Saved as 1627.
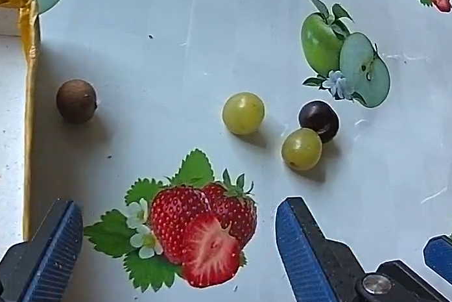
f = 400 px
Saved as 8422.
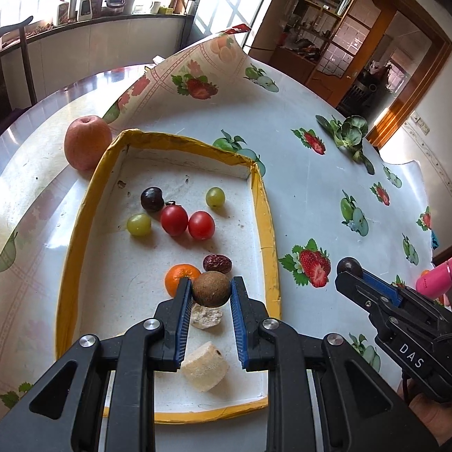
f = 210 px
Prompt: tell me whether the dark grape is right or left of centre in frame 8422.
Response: Left.

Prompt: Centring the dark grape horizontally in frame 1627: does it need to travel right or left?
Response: Left.

